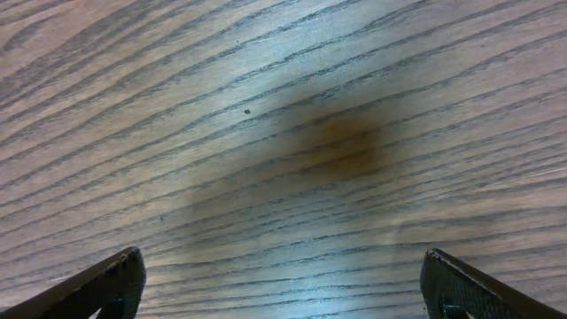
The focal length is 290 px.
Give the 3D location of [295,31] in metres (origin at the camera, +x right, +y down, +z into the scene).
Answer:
(0.006, -0.050, 0.114)

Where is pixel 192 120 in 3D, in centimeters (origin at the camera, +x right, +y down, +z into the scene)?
(-3.9, -1.7, 12.5)

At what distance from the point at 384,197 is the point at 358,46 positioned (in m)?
0.062

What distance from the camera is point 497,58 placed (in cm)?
10.7

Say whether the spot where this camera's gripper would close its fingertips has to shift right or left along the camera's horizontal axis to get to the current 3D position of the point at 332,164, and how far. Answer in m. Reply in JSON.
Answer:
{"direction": "right", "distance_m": 0.022}

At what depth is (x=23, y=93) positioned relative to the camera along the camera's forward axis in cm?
13.3

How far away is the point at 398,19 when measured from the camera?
108 millimetres

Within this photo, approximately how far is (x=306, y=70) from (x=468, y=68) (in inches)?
2.43

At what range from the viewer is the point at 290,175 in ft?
0.410

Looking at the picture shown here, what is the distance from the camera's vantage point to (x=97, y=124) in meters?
0.131

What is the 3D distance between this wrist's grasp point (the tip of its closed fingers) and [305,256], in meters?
0.040

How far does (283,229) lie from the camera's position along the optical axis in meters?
0.130

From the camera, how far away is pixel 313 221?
12.8 cm

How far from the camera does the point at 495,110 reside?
11.0 cm

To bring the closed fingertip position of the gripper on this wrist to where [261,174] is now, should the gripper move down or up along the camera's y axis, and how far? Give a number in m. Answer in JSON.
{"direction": "up", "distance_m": 0.028}

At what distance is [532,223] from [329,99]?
0.097 metres

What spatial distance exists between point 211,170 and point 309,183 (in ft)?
0.145

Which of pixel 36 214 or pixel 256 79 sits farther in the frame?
pixel 36 214

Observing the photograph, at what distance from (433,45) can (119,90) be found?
13.2 cm

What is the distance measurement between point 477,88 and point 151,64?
0.132 metres

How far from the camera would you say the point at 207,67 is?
120 millimetres

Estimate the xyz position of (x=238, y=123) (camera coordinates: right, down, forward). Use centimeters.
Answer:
(-1.8, -1.5, 12.3)

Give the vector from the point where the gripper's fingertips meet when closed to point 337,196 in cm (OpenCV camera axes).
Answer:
(2.5, -1.8, 2.9)

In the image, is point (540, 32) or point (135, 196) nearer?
point (540, 32)

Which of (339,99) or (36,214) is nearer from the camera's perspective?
(339,99)
